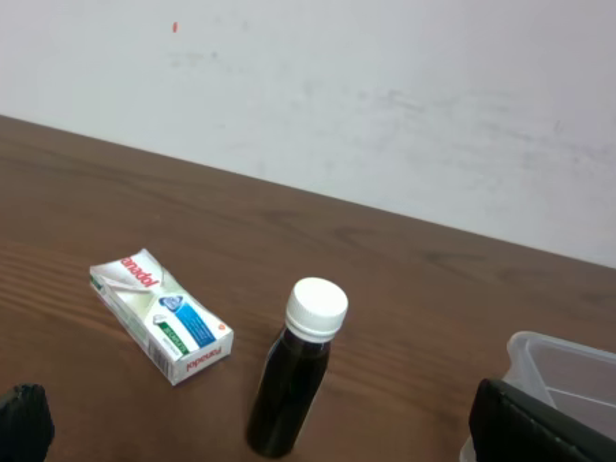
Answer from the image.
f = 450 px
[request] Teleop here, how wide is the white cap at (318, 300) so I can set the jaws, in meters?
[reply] 0.028
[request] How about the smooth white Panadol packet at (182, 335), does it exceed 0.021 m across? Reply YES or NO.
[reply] YES.
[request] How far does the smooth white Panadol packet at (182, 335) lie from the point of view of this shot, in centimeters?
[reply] 29.5
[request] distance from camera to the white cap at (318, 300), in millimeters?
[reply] 222
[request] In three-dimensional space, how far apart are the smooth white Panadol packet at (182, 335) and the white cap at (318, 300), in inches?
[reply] 4.4
